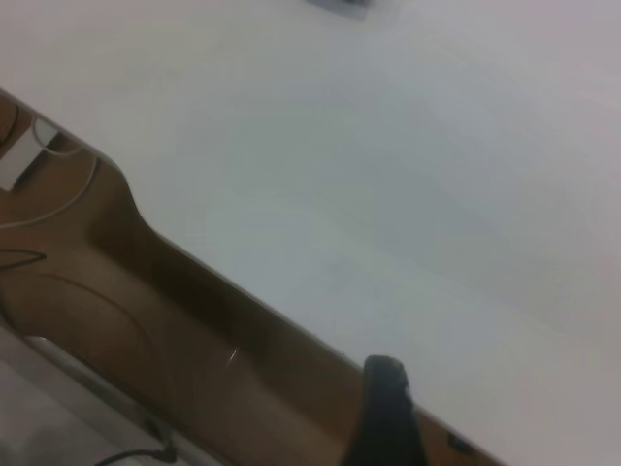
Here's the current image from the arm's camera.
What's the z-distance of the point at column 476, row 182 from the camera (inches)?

15.6 in

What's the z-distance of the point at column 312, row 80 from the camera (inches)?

16.6 in

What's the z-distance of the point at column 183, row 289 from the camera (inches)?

47.4 in

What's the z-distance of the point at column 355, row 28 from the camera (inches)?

17.0 in

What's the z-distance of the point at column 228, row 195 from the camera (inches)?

15.7 in

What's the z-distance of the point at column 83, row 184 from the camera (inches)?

50.4 in

